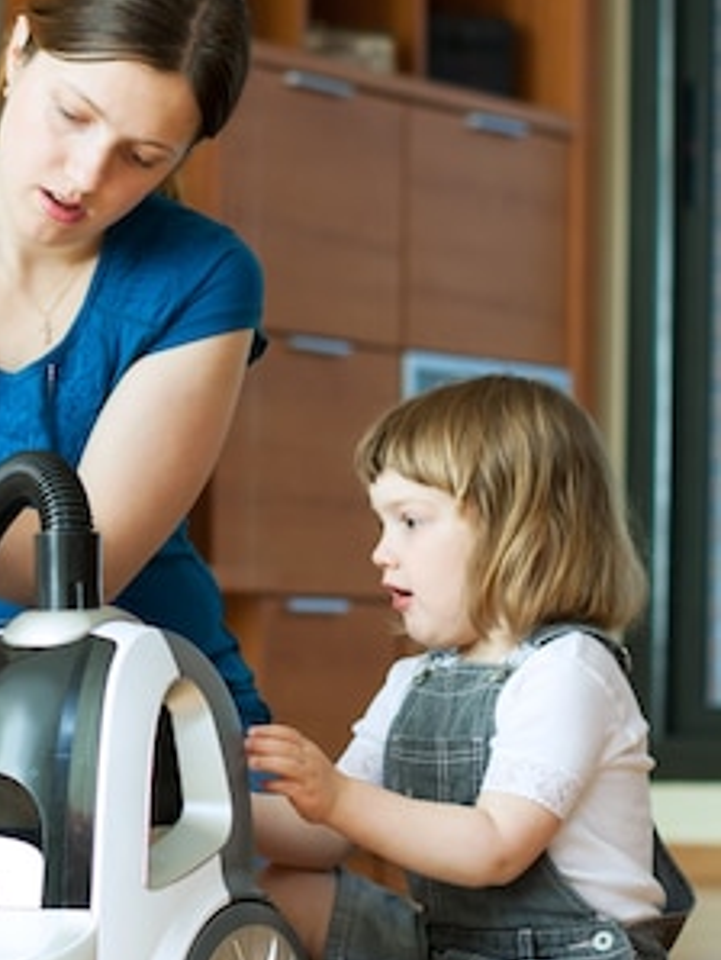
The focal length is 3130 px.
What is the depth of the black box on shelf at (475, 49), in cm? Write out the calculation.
Opposite edges: (428, 54), (523, 54)
True size ~ 17.1 cm
Size in the image = 523 - 428 = 95 px
Distance from the camera = focal length * true size / size in the image = 3130 * 17.1 / 95 = 563.4 cm
